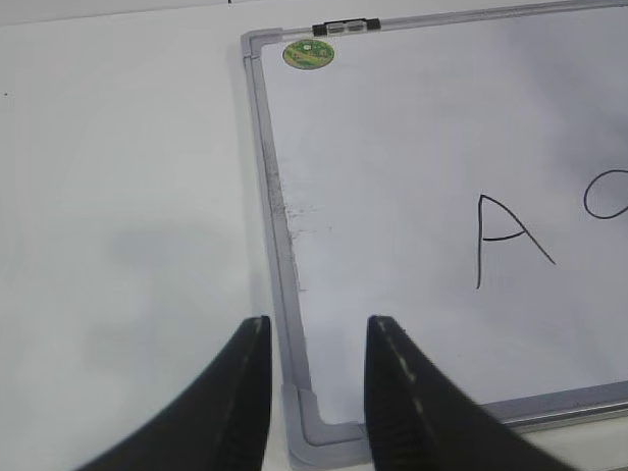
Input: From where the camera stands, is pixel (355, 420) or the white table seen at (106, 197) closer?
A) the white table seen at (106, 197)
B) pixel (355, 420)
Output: B
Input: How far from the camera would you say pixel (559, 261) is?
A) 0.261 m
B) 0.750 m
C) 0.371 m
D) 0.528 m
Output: C
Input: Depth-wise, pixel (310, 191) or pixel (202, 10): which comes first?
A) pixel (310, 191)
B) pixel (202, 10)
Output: A
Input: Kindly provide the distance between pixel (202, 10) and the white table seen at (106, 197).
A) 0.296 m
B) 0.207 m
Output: A
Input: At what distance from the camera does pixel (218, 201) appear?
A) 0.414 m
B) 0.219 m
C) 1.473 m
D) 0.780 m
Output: A
